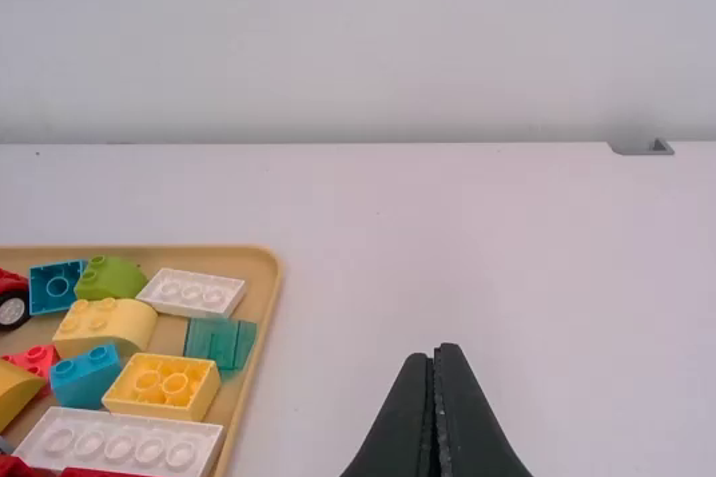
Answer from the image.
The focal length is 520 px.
Prompt: Is the pale yellow curved block @ (107, 325) inside a full-height crop that spans from the image's right edge to the gripper?
Response: No.

Prompt: With the camera turning rightward, would whatever is at the centre of the current view leave the shot later or earlier than the yellow brick @ (163, 382)?
Response: Later.

Prompt: Sweeping right in the camera image, does the gripper travel away from or toward the pale yellow curved block @ (107, 325)?
Response: Away from.

